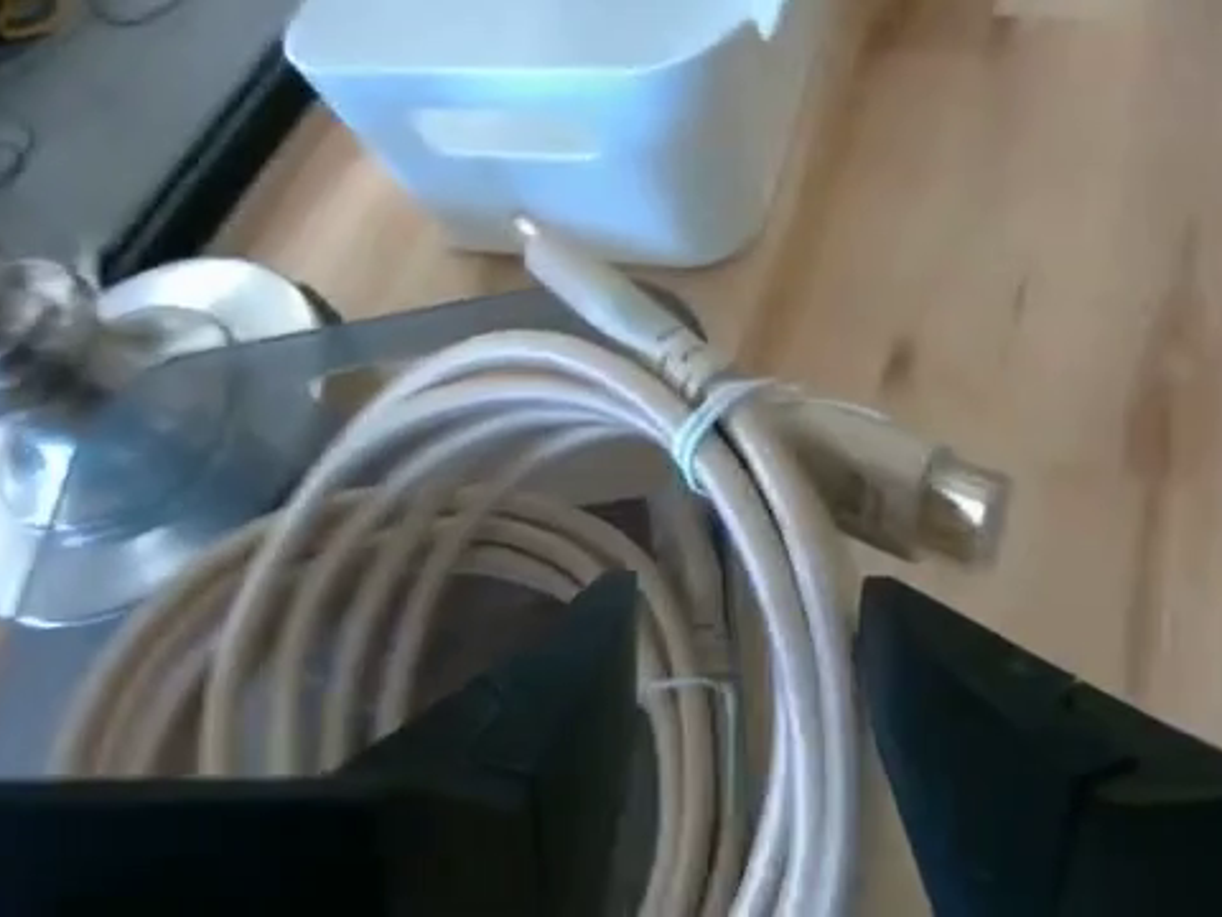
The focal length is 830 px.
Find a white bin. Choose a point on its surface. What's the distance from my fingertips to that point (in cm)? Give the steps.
Where the fingertips would meet: pixel (751, 610), depth ≈ 11.0 cm
White bin: pixel (584, 113), depth ≈ 21.2 cm
Ahead = object depth − fingertip depth = 21.2 − 11.0 = 10.2 cm
Right of the fingertips ≈ -3.3 cm
Down from the fingertips ≈ -11.0 cm
Straight-line distance = √(ahead² + right² + down²) = √(10.2² + (-3.3)² + (-11.0)²) = 15.4 cm
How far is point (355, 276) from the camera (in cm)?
30.5
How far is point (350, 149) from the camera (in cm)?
34.0
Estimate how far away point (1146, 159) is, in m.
0.251
